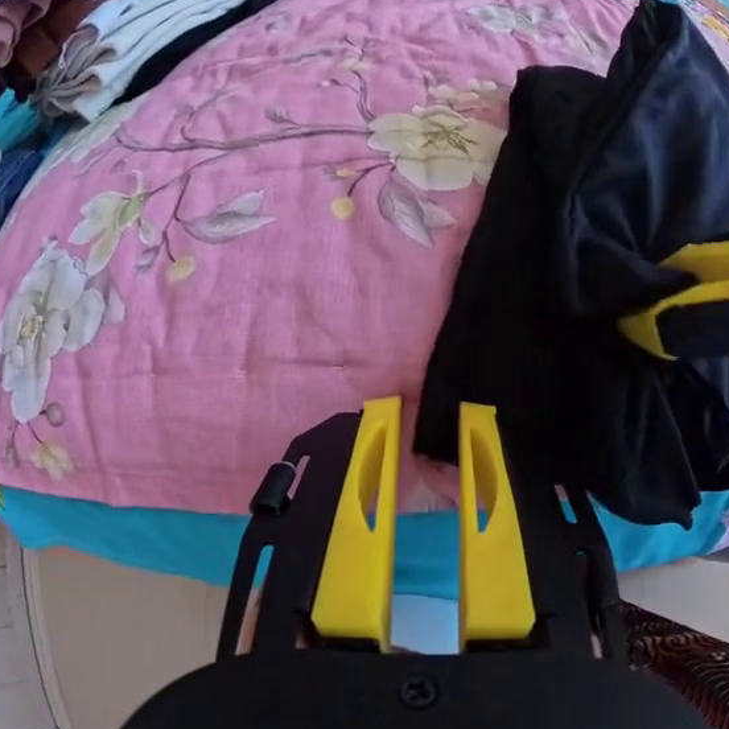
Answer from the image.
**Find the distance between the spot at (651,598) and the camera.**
About 58.5 centimeters

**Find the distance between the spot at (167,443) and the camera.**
About 21.6 centimeters

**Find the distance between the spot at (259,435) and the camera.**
About 21.0 centimeters

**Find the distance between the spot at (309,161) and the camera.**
About 25.9 centimeters

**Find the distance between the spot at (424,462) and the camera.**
About 19.6 centimeters

